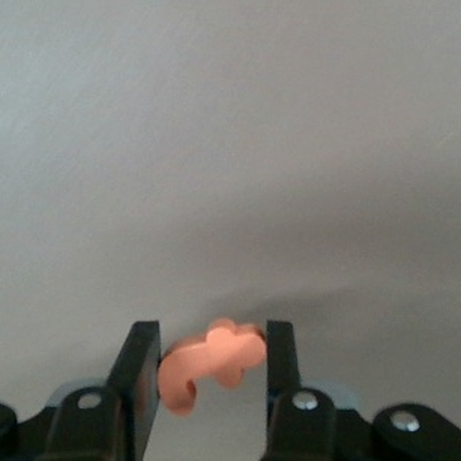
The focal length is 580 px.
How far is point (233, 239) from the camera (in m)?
0.210
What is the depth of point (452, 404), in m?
0.213
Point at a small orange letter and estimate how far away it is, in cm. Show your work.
Position in the image: (207, 361)
Endpoints: (160, 392), (262, 332)
Apparent span = √((262 − 160)² + (392 − 332)²) = 118 px
Actual span ≈ 3.1 cm
Distance = focal length × actual span / apparent span = 580 × 3.1 / 118 = 15.2 cm
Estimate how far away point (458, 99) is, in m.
0.214
